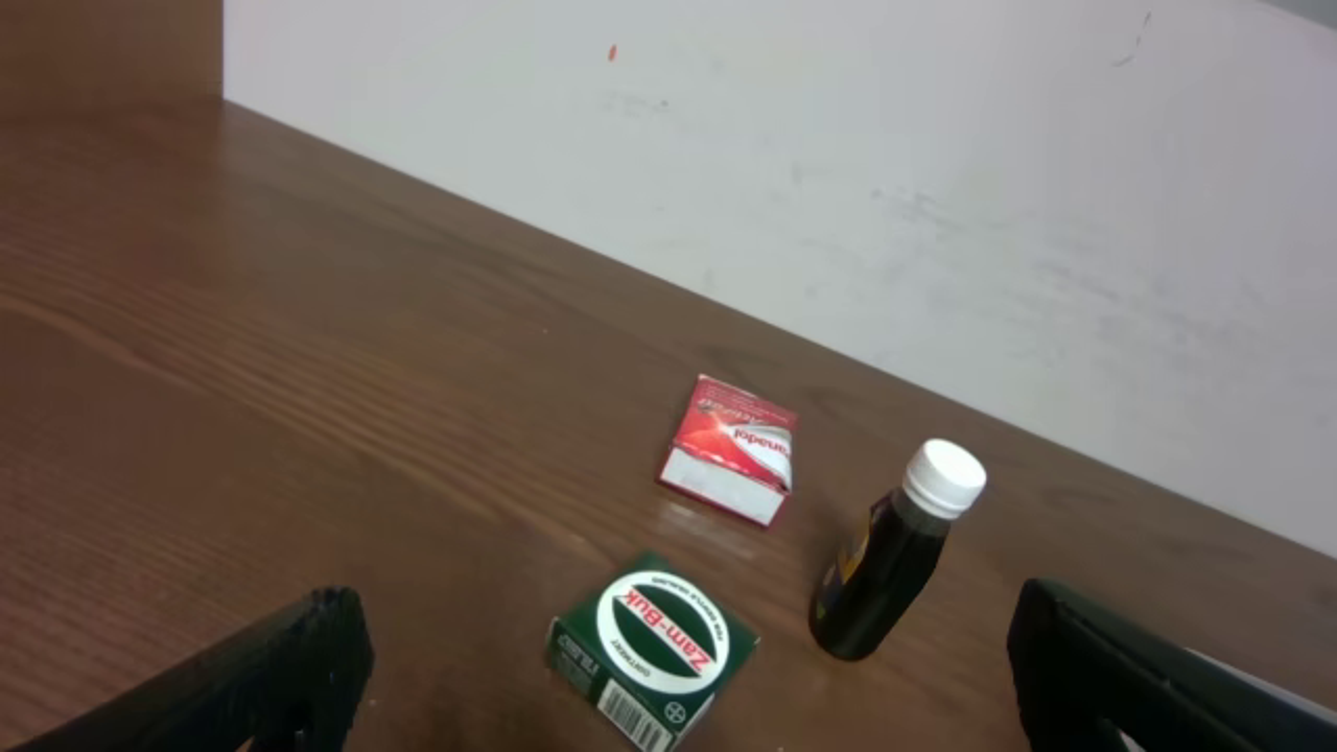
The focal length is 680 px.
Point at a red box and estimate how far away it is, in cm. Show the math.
Pixel: (725, 466)
Endpoints: (680, 428), (790, 473)
Size in the image = √((790 - 680)² + (473 - 428)²) = 119 px
Actual size ≈ 6.5 cm
Depth = focal length × actual size / size in the image = 680 × 6.5 / 119 = 37.1 cm
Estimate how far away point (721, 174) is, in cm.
55.6
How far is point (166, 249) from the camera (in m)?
0.41
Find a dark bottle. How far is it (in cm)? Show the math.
Pixel: (880, 573)
Endpoints: (868, 529), (930, 575)
Size in the image = √((930 - 868)² + (575 - 529)²) = 77 px
Actual size ≈ 3.3 cm
Depth = focal length × actual size / size in the image = 680 × 3.3 / 77 = 29.1 cm
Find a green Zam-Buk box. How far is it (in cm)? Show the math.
Pixel: (648, 646)
Endpoints: (596, 598), (709, 703)
Size in the image = √((709 - 596)² + (703 - 598)²) = 154 px
Actual size ≈ 5.8 cm
Depth = focal length × actual size / size in the image = 680 × 5.8 / 154 = 25.6 cm
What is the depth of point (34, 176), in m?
0.43
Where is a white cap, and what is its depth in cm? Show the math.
Pixel: (945, 471)
Endpoints: (913, 457), (972, 500)
Size in the image = √((972 - 913)² + (500 - 457)²) = 73 px
Actual size ≈ 2.9 cm
Depth = focal length × actual size / size in the image = 680 × 2.9 / 73 = 27.0 cm
